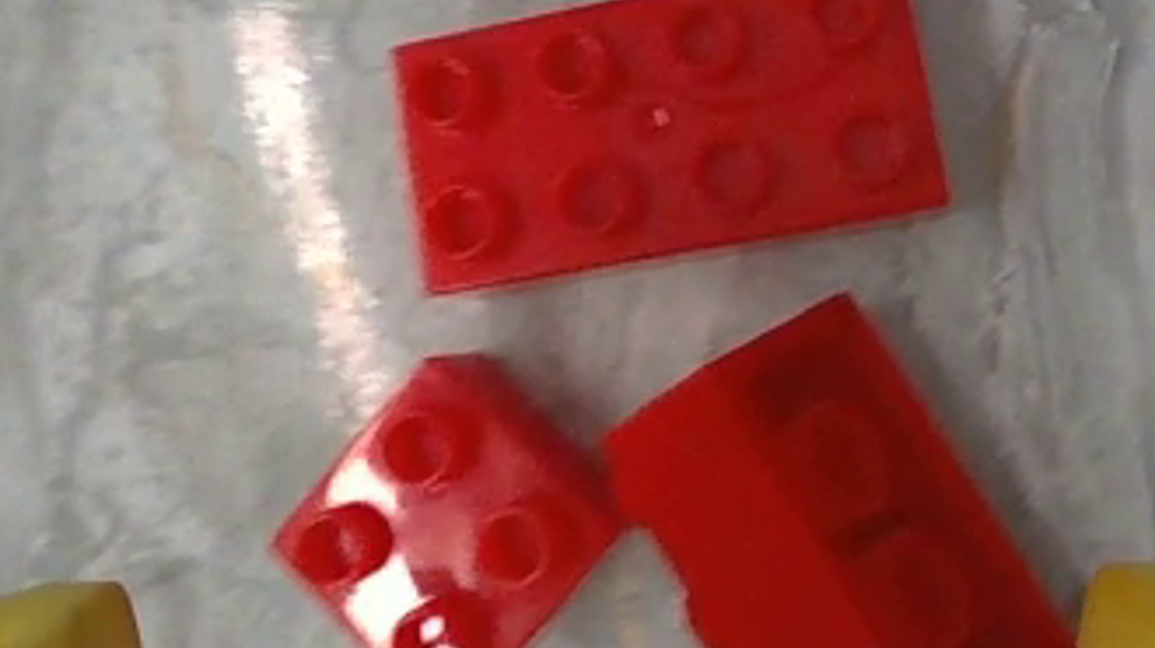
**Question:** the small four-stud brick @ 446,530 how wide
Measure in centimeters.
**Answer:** Approximately 3.1 centimeters.

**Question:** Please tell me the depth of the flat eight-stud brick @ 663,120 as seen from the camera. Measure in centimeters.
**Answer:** Approximately 16.2 centimeters.

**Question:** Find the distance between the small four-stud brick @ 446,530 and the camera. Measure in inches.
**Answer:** Approximately 6.4 inches.

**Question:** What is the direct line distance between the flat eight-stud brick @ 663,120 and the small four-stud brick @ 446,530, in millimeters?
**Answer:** Approximately 55 millimeters.

